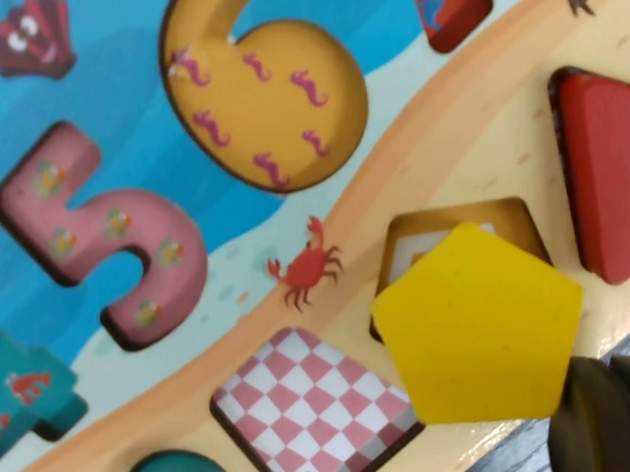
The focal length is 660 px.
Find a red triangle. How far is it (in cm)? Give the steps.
Pixel: (626, 135)
Edges: (624, 83), (624, 280)
Span in pixels = 280 - 83 = 197 px
True span ~ 3.2 cm
Distance = focal length * true span / span in pixels = 660 * 3.2 / 197 = 10.7 cm
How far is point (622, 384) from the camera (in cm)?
10.2
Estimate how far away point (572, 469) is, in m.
0.10
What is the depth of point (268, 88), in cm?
11.0
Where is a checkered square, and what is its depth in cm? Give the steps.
Pixel: (309, 410)
Edges: (257, 352), (367, 466)
Span in pixels = sqrt((367 - 257)**2 + (466 - 352)**2) = 158 px
True span ~ 3.1 cm
Distance = focal length * true span / span in pixels = 660 * 3.1 / 158 = 12.9 cm
